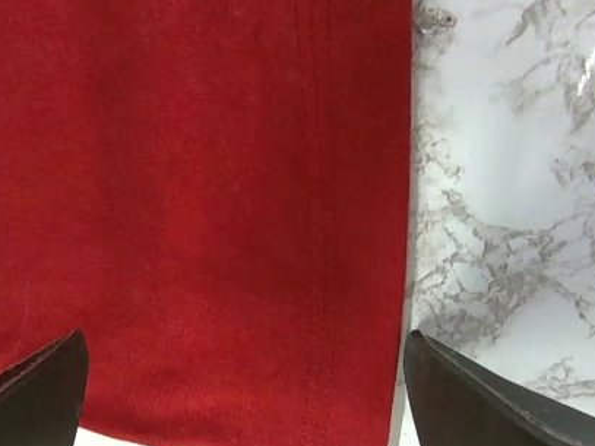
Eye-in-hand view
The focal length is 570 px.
In 3D, how far are the fingertips from the red cloth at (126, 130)?
[a] 66 mm
[b] 186 mm
[c] 111 mm
[a]
